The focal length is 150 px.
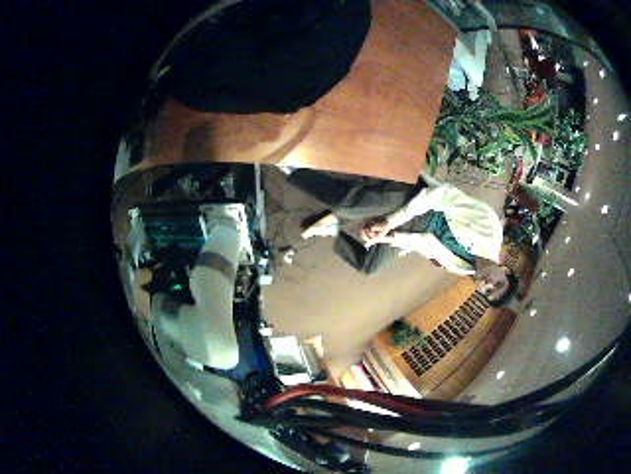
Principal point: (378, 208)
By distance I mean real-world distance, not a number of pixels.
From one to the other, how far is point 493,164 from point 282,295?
84.72 inches

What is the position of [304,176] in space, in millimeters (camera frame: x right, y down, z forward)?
(-355, -153, 656)

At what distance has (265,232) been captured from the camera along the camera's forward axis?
3.177 feet

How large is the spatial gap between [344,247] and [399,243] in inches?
17.17

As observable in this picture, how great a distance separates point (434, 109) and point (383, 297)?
289.8cm

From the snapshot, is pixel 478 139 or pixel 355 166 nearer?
pixel 355 166

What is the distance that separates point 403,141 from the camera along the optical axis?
374 mm

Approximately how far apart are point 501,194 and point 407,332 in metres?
4.883

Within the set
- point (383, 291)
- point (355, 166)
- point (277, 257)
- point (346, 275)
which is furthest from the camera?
point (383, 291)

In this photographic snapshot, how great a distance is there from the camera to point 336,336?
2384mm

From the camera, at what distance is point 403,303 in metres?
3.219

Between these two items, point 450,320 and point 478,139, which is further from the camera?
point 450,320

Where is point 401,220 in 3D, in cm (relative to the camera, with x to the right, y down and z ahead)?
(11.1, 5.6, 71.7)

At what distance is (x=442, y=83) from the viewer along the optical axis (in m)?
0.344

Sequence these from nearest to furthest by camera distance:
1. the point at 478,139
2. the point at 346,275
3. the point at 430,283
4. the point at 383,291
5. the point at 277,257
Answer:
the point at 478,139, the point at 277,257, the point at 346,275, the point at 383,291, the point at 430,283

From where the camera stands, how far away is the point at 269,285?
1173 mm

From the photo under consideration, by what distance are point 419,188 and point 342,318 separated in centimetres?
257.6

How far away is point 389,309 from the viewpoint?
9.717 feet

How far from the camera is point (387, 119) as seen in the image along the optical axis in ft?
1.063

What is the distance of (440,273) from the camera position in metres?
3.604

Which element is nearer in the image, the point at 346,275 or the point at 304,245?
the point at 304,245

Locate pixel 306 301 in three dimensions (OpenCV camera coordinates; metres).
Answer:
(-0.896, 1.148, 1.541)

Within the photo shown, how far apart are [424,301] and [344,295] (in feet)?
11.501
